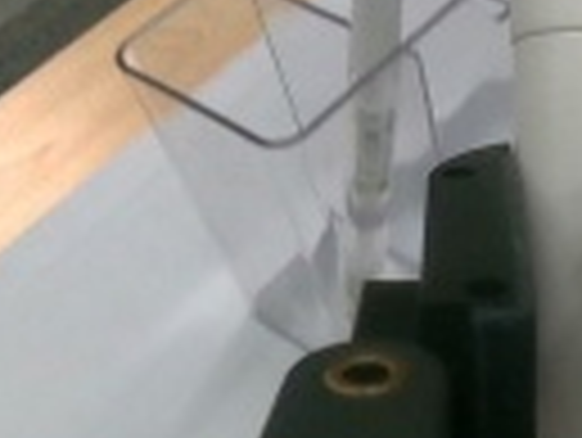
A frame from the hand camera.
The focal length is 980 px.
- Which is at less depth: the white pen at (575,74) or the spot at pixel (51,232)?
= white pen at (575,74)
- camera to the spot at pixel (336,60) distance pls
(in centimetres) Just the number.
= 26.5
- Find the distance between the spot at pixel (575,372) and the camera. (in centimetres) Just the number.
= 10.0
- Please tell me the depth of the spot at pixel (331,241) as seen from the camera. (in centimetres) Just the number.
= 24.2
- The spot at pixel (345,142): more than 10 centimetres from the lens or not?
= yes
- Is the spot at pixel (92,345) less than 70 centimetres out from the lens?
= yes
